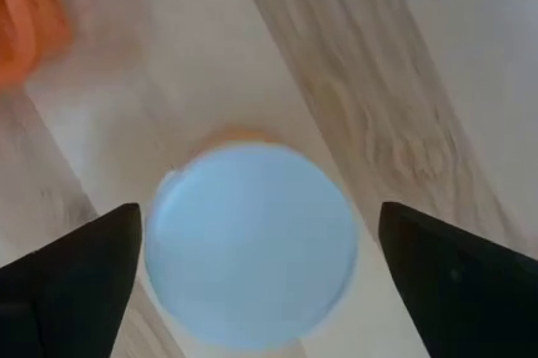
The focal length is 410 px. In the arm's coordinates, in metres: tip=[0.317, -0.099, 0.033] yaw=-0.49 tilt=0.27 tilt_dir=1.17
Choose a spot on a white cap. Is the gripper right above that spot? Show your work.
White cap: at (250, 240)
Where the gripper would land: (265, 221)
Error right in the picture ≈ -0.005 m
Error up in the picture ≈ 0.002 m
Picture right, in the arm's axes = (cos(yaw), sin(yaw)) = (cos(-0.49), sin(-0.49)) = (0.882, -0.471)
Picture up, in the arm's axes = (-sin(yaw), cos(yaw)) = (0.471, 0.882)
Move = error right · picture right + error up · picture up = -0.005 · (0.882, -0.471) + 0.002 · (0.471, 0.882) = (-0.003, 0.004) m
New position = tip + move = (0.317, -0.099) + (-0.003, 0.004) = (0.314, -0.095) m
Length of the move = √((-0.003)² + 0.004²) = 0.005 m
Lined up (within 0.02 m)? 0.005 < 0.02, so yes
